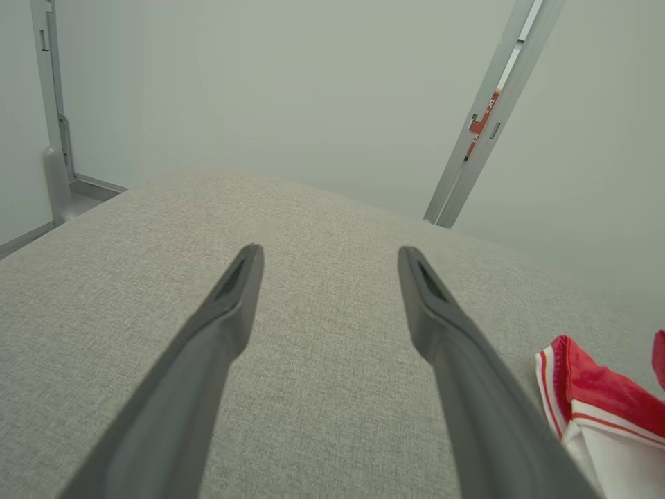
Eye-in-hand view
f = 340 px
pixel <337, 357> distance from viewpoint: 260 mm
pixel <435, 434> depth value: 231 mm
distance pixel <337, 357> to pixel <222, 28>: 756 mm
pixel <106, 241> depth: 310 mm
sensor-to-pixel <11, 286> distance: 246 mm
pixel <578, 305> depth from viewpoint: 408 mm
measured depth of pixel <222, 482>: 185 mm
